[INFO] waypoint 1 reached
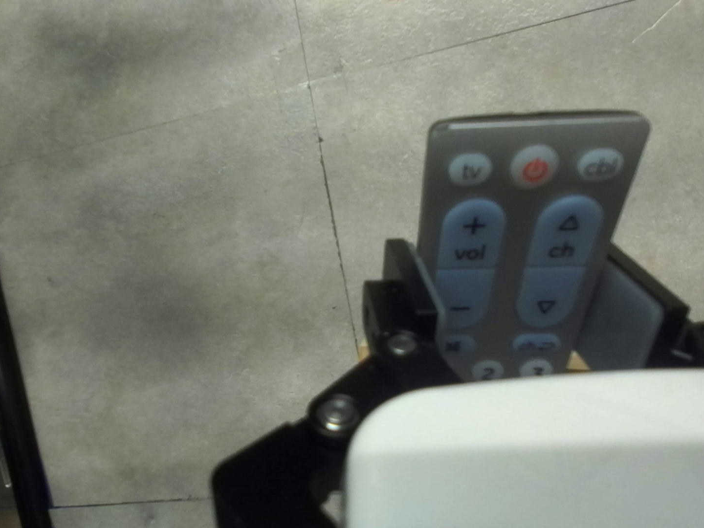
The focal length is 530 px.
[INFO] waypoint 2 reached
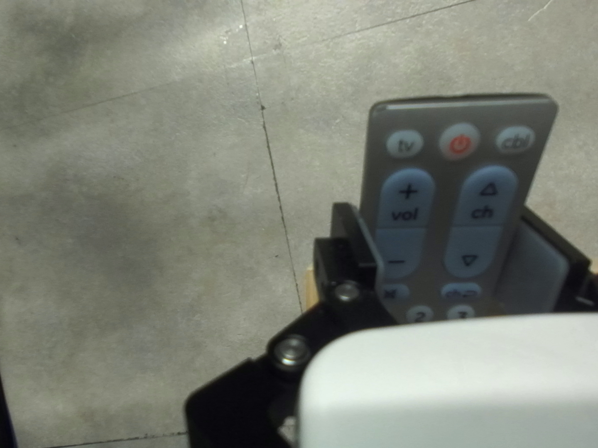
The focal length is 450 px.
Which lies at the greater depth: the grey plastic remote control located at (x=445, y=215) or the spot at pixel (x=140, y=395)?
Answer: the spot at pixel (x=140, y=395)
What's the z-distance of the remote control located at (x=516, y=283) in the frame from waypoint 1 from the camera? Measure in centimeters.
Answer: 14.3 cm
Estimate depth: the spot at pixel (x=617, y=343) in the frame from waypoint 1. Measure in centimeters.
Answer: 14.0 cm
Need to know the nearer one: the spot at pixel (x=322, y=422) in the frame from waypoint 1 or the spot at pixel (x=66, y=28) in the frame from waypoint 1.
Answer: the spot at pixel (x=322, y=422) in the frame from waypoint 1
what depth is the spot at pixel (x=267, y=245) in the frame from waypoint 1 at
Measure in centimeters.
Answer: 39.5 cm
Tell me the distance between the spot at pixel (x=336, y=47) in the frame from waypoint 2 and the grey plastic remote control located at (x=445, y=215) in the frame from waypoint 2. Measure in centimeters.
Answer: 25.4 cm
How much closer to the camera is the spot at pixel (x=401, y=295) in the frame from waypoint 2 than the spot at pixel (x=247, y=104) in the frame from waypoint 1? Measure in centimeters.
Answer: 22.9 cm
